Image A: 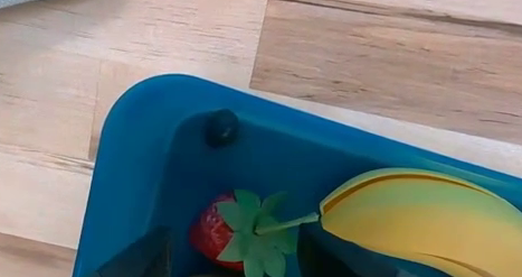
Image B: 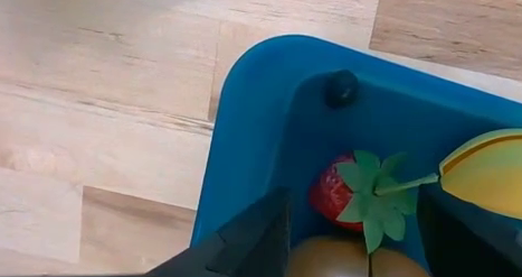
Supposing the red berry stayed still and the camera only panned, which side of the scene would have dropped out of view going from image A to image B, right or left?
right
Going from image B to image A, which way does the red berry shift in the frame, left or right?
left
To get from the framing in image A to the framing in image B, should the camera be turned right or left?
left
